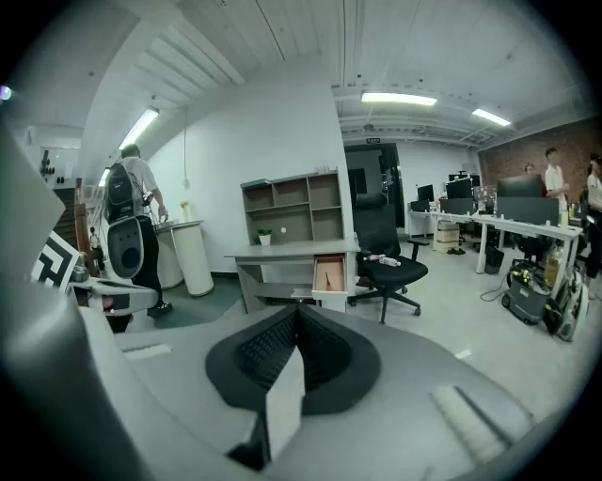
What's the camera depth reading for the screwdriver at pixel (328,277) in cm?
=> 90.5 centimeters
What depth would a depth sensor at the camera report for point (401,177) in cm?
=> 320.1 centimeters
How far are point (311,116) and the screwdriver at pixel (328,277) from each other in cm?
=> 143.5 centimeters
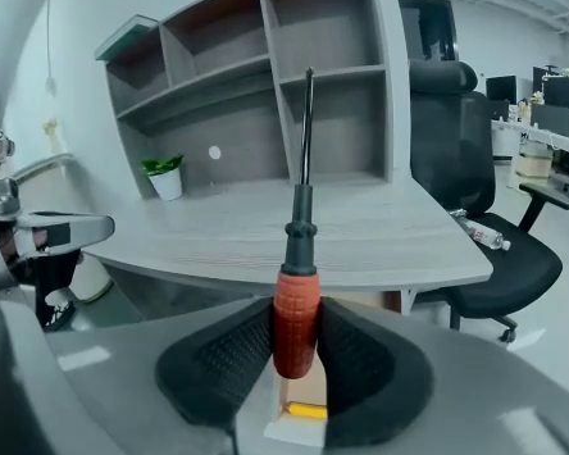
What's the camera depth reading for point (278,63) in cm?
=> 37.0 centimeters
What depth would a depth sensor at the camera report for point (233,232) in cm?
=> 37.2 centimeters
How far are point (155,99) and the screwdriver at pixel (294,318) from each other in cm?
=> 70.9 centimeters
